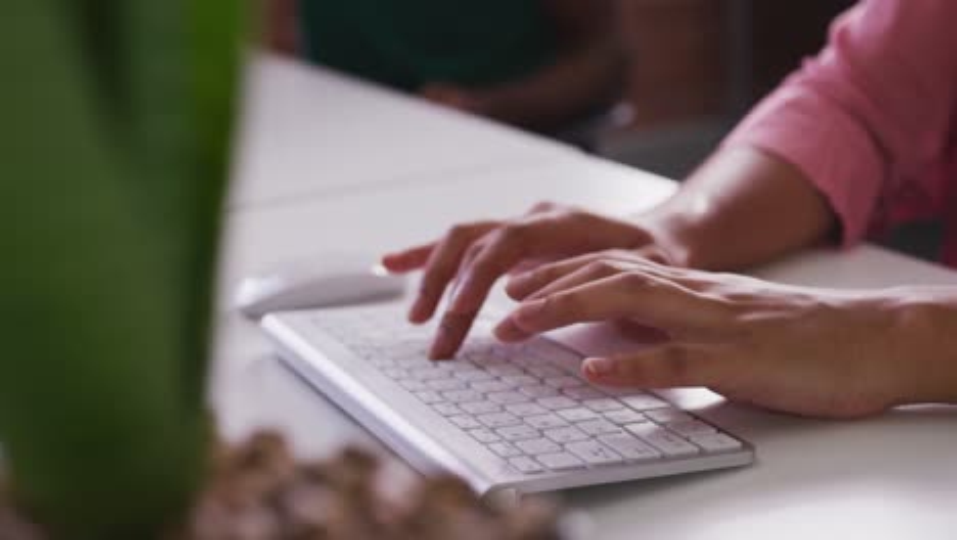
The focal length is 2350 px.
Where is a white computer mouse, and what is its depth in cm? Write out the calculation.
Position in the image: (317, 285)
Endpoints: (236, 295), (401, 277)
Size in the image = sqrt((401 - 236)^2 + (295 - 277)^2) = 166 px
Real size: about 10.1 cm
Distance from the camera = focal length * real size / size in the image = 2350 * 10.1 / 166 = 143.0 cm
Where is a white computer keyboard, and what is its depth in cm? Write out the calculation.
Position in the image: (502, 399)
Endpoints: (264, 326), (747, 461)
Size in the image = sqrt((747 - 264)^2 + (461 - 326)^2) = 502 px
Real size: about 25.6 cm
Distance from the camera = focal length * real size / size in the image = 2350 * 25.6 / 502 = 119.8 cm
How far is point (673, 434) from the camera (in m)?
1.165
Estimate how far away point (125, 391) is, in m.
0.816
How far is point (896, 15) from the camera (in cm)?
159.2
